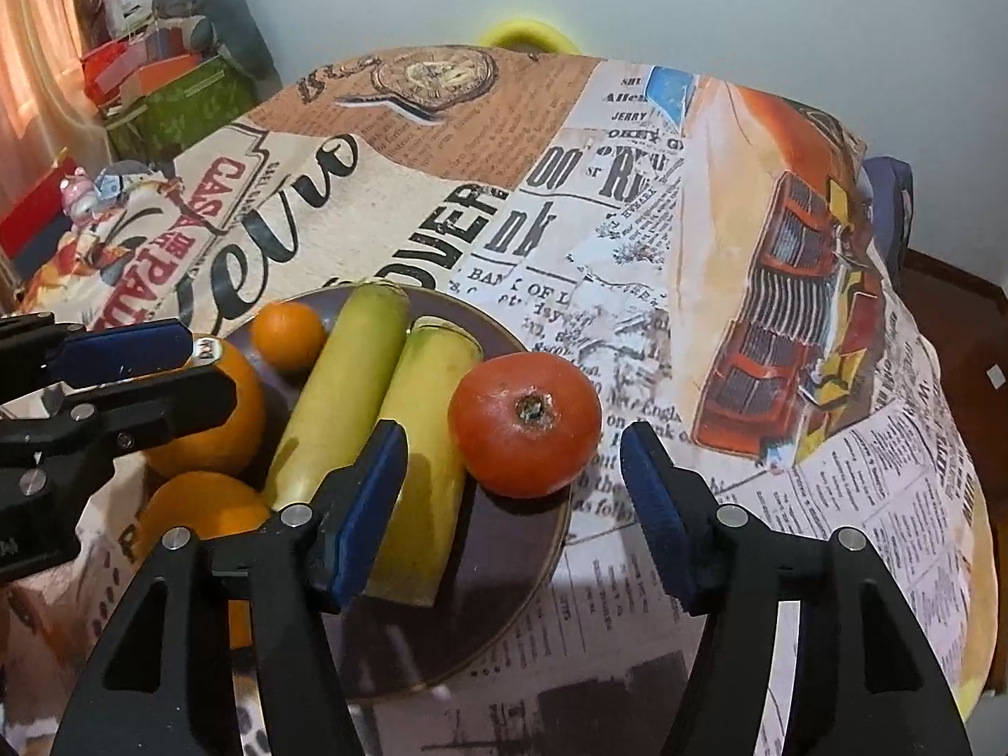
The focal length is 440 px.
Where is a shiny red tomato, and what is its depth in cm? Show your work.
Position in the image: (525, 416)
Endpoints: (463, 454), (594, 390)
Size in pixels = √((594 − 463)² + (454 − 390)²) = 146 px
Physical size ≈ 4.5 cm
Depth = focal length × physical size ÷ size in pixels = 440 × 4.5 ÷ 146 = 13.6 cm
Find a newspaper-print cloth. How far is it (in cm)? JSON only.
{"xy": [665, 229], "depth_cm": 26.5}
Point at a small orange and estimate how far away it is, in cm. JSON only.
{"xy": [287, 330], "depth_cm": 17.8}
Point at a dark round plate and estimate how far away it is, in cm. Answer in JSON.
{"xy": [389, 651], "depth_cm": 11.3}
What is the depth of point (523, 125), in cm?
35.9
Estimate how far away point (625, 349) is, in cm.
20.6
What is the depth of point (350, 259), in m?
0.27
